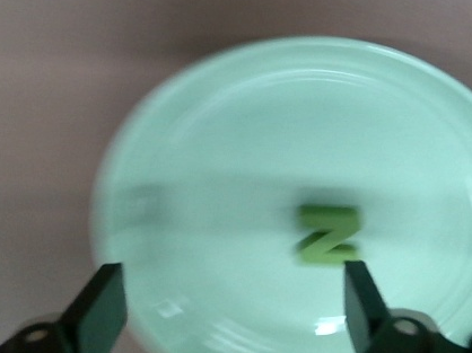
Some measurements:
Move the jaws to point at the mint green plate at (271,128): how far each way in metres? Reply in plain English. Lining up the fingers on the mint green plate at (271,128) means moving them 0.016 meters right and 0.049 meters up.
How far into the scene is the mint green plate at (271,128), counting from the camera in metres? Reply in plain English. The distance from the camera to the mint green plate at (271,128) is 0.203 meters.
